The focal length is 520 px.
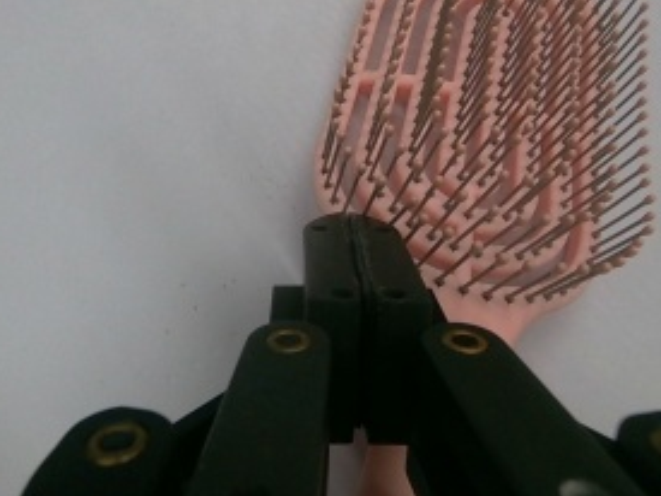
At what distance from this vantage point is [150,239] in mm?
119

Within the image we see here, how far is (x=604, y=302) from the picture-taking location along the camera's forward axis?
5.15 inches

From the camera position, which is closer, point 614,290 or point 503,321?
point 503,321

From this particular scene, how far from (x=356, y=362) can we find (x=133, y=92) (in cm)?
9.8

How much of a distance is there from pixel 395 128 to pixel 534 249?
43 mm

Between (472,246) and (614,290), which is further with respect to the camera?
(614,290)

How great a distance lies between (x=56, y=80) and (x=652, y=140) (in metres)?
0.167

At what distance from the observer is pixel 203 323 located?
0.114 m

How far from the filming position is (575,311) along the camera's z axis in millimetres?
129

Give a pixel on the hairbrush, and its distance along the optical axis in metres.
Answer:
(503, 111), 0.131 metres

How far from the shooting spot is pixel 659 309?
13.3cm

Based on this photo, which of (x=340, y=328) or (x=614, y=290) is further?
(x=614, y=290)

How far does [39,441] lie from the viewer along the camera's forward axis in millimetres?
100

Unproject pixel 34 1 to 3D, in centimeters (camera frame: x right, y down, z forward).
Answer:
(-8.4, -7.0, 14.2)

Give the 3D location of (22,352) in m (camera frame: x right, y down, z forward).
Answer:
(-0.064, 0.022, 0.105)

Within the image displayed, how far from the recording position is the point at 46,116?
0.128 meters

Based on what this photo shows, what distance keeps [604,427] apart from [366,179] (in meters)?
0.076

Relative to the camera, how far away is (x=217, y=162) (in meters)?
0.130
